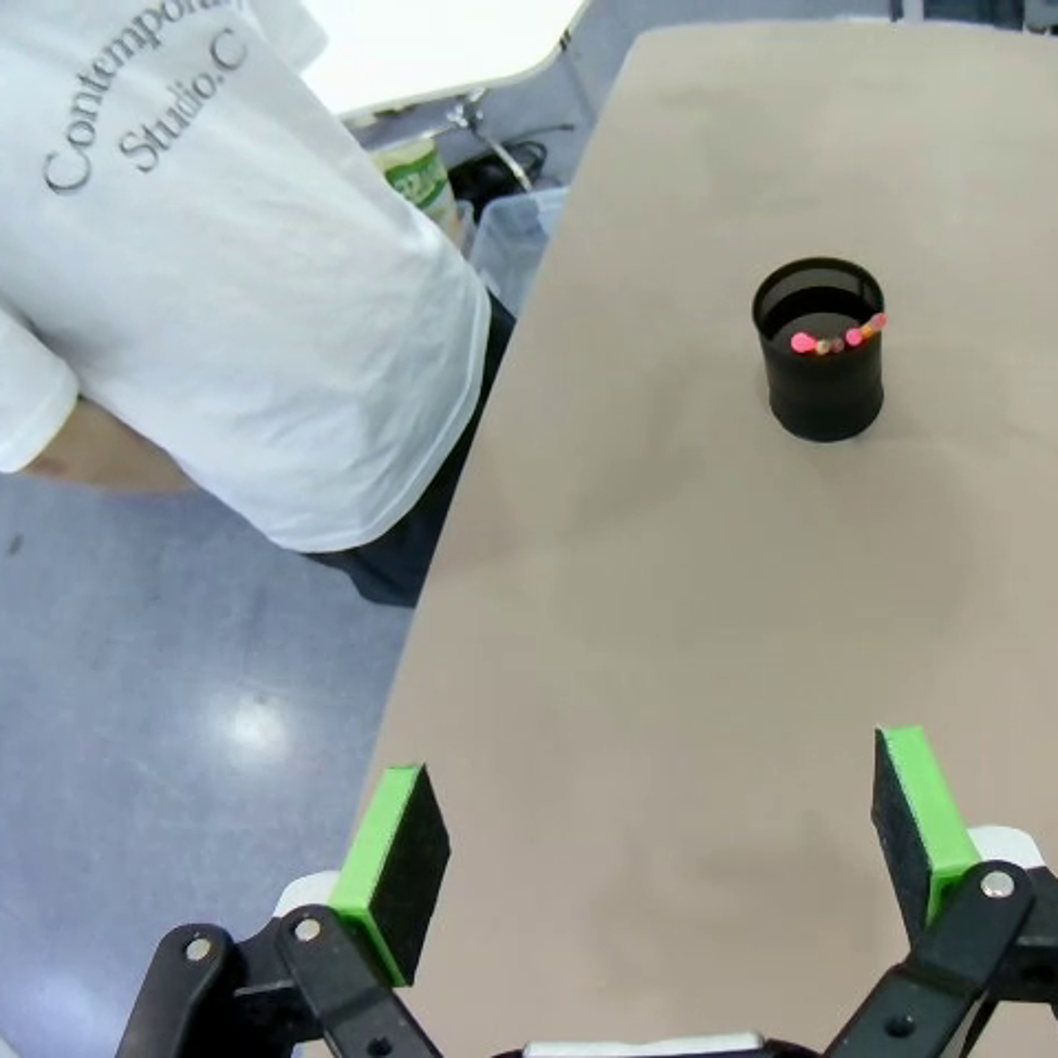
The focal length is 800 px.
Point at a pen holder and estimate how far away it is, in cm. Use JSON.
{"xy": [825, 397], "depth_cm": 50.4}
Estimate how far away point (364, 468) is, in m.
0.704
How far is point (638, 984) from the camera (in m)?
0.433
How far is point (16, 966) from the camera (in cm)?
155.8
